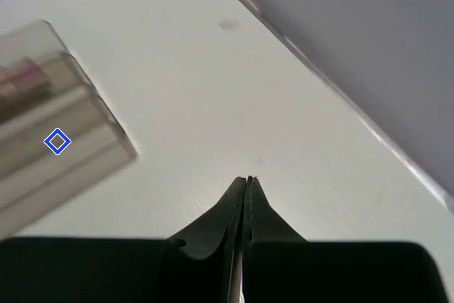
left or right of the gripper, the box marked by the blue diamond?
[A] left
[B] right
A
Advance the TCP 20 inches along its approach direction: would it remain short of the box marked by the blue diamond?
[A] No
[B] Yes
A
